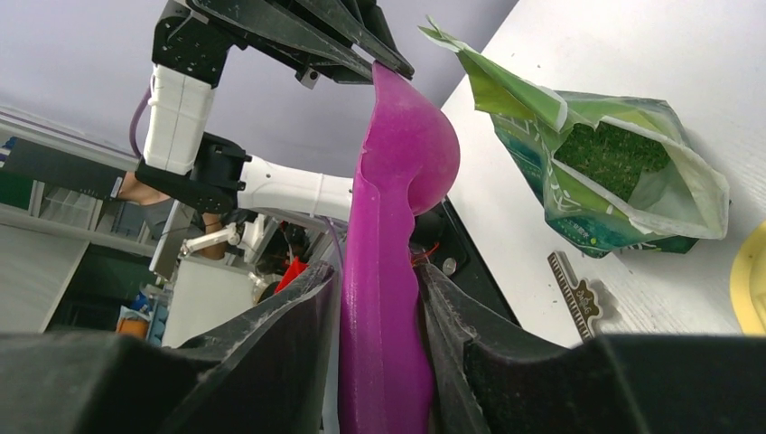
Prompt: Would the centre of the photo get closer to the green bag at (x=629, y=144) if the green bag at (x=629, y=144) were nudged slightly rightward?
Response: no

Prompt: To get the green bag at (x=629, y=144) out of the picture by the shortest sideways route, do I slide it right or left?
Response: right

